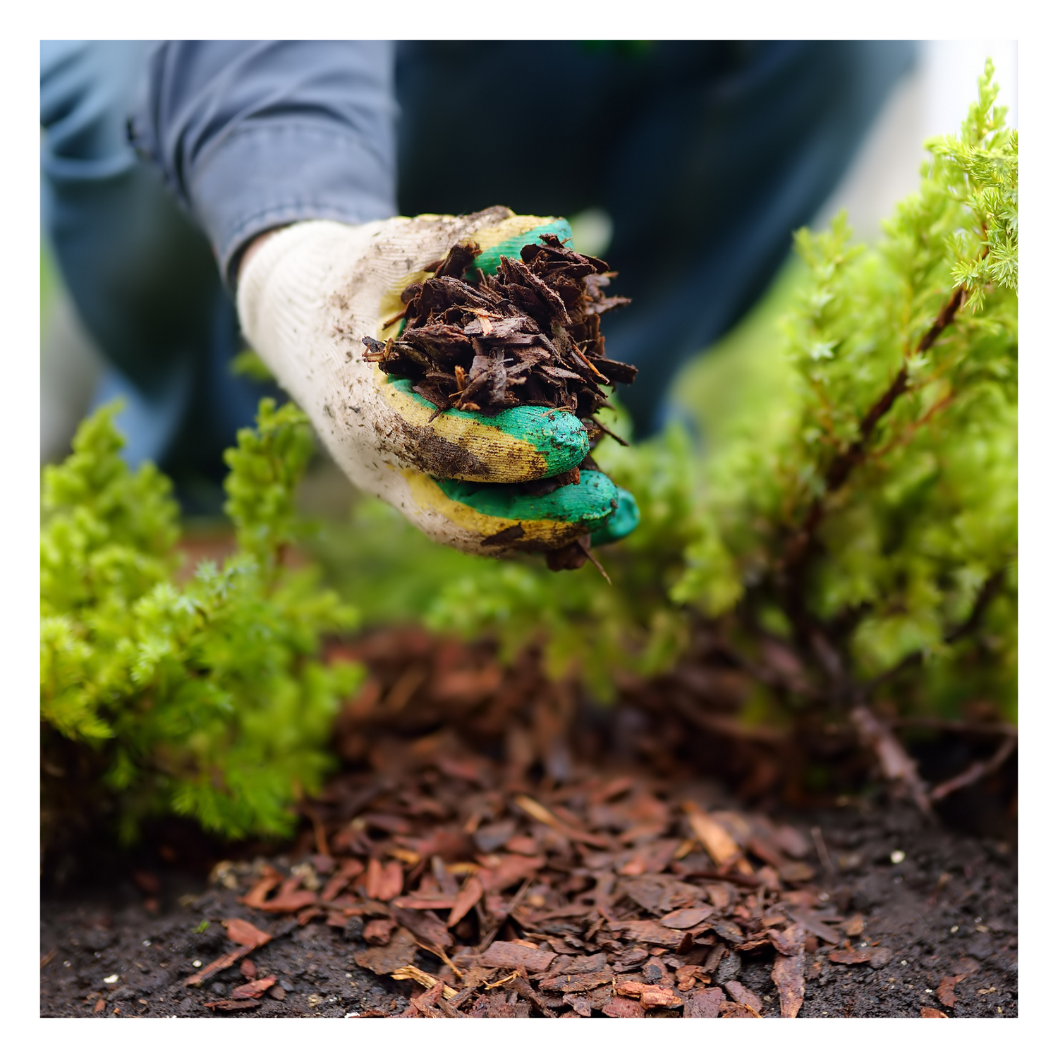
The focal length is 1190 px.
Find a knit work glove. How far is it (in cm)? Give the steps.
Pixel: (393, 419)
Edge pixels: (279, 232), (562, 546)
Apparent size = √((562 − 279)² + (546 − 232)²) = 423 px
Actual size ≈ 13.5 cm
Depth = focal length × actual size / apparent size = 1190 × 13.5 / 423 = 38.0 cm
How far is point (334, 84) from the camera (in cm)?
46.6
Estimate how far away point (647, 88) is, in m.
0.649
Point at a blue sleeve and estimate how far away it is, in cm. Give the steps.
Pixel: (270, 132)
Edge pixels: (130, 130), (395, 137)
Apparent size = √((395 − 130)² + (137 − 130)²) = 265 px
Actual size ≈ 10.2 cm
Depth = focal length × actual size / apparent size = 1190 × 10.2 / 265 = 45.8 cm
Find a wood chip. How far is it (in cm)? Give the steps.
Pixel: (791, 973)
Edge pixels: (787, 1017), (795, 922)
Apparent size = √((795 − 787)² + (1017 − 922)²) = 95 px
Actual size ≈ 3.1 cm
Depth = focal length × actual size / apparent size = 1190 × 3.1 / 95 = 38.8 cm
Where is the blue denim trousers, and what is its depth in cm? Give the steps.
Pixel: (448, 149)
Edge pixels: (48, 226), (860, 137)
Apparent size = √((860 − 48)² + (226 − 137)²) = 817 px
Actual size ≈ 43.2 cm
Depth = focal length × actual size / apparent size = 1190 × 43.2 / 817 = 62.9 cm
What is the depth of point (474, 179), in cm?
64.1
